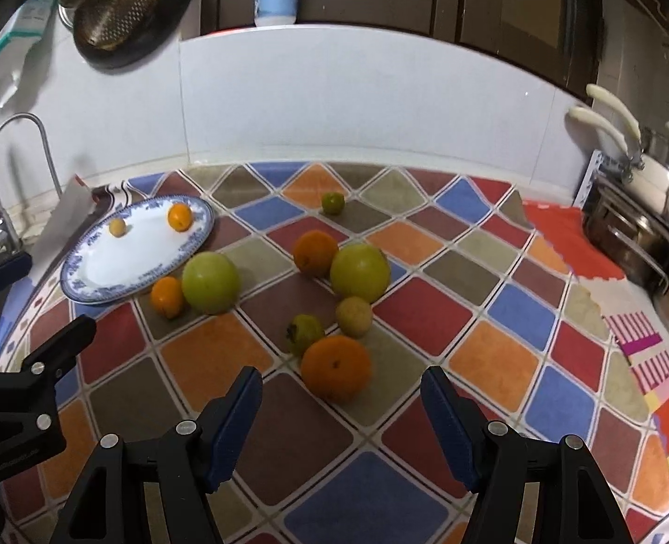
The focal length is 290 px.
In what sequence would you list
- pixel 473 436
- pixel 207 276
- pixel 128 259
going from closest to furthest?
1. pixel 473 436
2. pixel 207 276
3. pixel 128 259

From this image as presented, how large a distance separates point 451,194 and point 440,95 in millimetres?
152

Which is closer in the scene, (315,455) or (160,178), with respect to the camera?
(315,455)

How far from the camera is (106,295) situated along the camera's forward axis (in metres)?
0.212

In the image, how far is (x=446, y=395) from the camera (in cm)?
8.7

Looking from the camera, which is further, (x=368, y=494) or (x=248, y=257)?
(x=248, y=257)

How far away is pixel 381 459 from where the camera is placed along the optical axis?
0.140 metres

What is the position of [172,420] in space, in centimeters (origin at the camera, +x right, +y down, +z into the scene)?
(-10.7, 9.4, 14.7)

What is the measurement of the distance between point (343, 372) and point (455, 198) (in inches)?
13.28

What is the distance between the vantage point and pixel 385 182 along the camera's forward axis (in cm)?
38.5

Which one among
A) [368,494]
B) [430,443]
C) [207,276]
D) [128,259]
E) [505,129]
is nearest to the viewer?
[368,494]

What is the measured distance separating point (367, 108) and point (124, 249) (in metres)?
0.369

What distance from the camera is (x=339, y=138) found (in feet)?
1.267

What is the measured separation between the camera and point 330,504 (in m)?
0.118

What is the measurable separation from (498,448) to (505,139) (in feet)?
1.572

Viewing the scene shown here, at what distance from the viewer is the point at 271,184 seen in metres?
0.385

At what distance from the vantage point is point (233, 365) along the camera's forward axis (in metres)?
0.185

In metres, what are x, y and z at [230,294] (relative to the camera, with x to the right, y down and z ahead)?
(-0.080, 0.016, 0.212)

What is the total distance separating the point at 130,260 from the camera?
26.8 cm

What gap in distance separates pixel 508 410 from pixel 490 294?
0.124 metres

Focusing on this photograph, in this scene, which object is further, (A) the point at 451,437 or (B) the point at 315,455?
(B) the point at 315,455

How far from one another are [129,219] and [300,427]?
0.368 meters

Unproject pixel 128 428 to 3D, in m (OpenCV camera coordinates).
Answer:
(-0.140, 0.102, 0.135)
